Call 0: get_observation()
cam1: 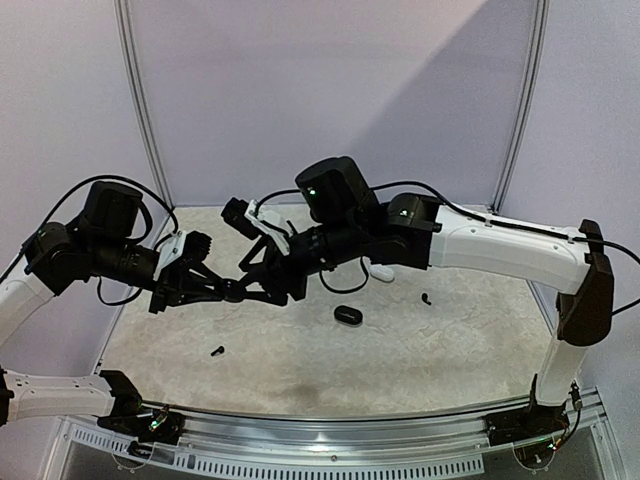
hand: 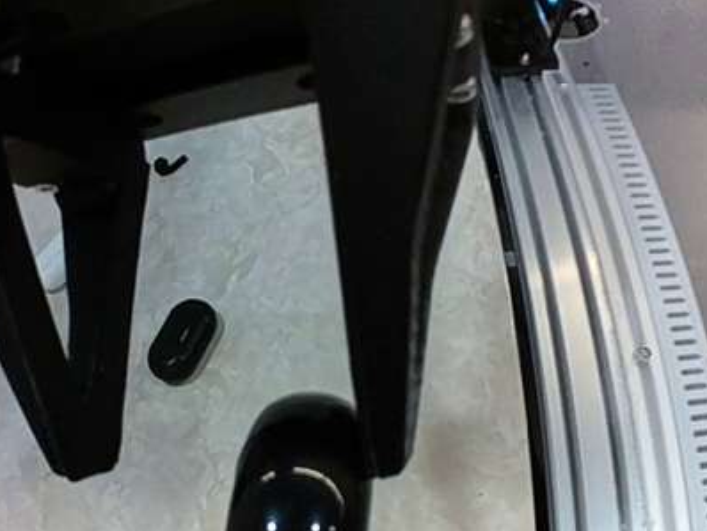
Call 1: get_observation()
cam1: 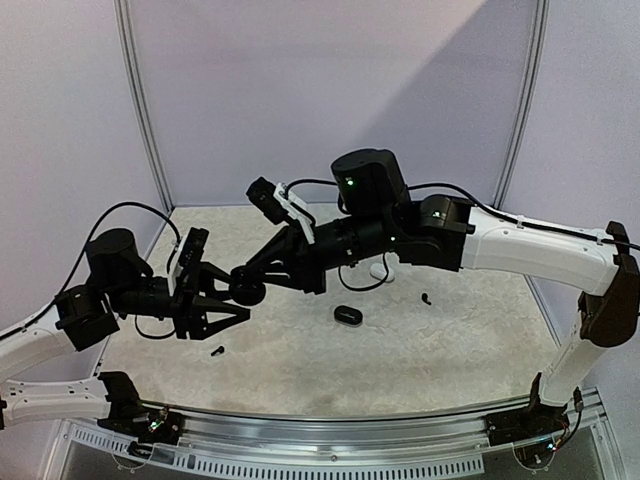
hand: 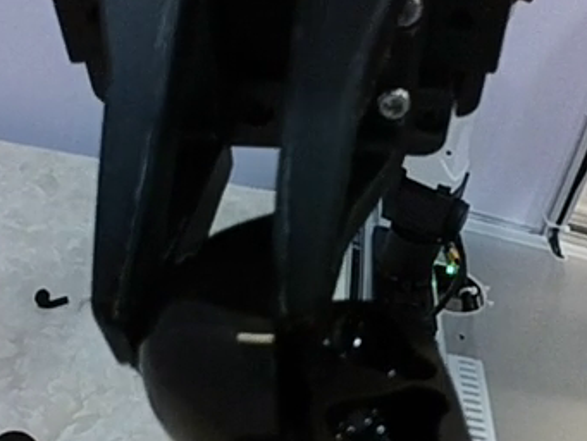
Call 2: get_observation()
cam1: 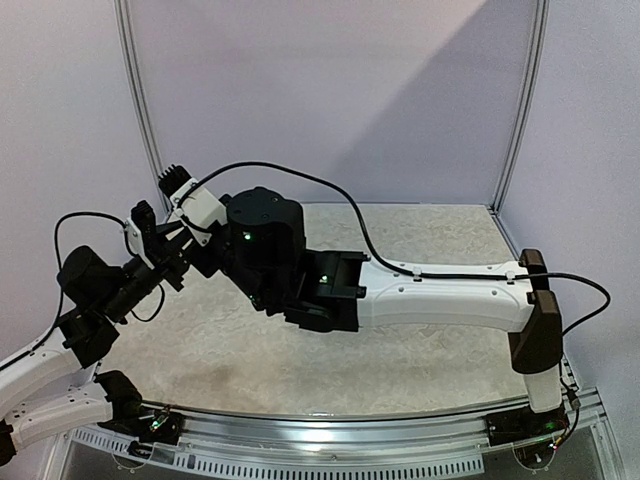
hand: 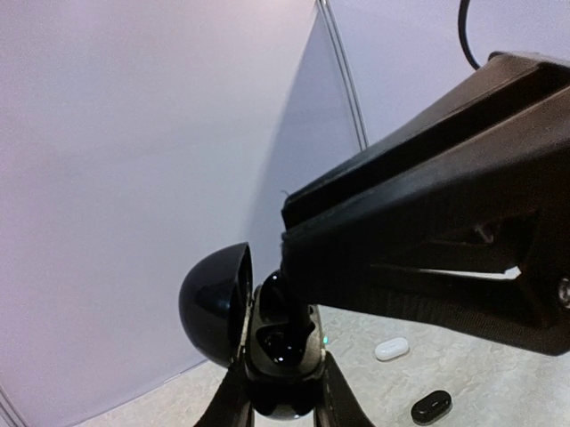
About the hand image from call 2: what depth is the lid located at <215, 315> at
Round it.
About 7 centimeters.
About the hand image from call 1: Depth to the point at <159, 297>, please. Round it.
About 7 centimeters.
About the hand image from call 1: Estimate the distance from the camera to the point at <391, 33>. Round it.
About 8 centimeters.
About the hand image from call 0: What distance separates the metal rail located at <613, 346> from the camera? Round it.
About 39 centimeters.
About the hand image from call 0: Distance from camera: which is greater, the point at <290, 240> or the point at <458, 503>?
The point at <290, 240>.
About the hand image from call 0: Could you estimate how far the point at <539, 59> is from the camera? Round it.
About 56 centimeters.
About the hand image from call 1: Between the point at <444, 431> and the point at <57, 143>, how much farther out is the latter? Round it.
About 81 centimeters.
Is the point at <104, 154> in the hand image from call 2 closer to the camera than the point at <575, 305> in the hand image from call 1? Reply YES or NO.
YES.
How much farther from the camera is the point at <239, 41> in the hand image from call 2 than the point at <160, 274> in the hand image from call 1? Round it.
63 centimeters.
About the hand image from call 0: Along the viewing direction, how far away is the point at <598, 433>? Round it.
About 36 centimeters.
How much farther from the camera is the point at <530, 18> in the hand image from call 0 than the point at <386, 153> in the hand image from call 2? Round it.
51 centimeters.
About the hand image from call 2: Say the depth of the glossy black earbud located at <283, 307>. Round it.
About 8 centimeters.
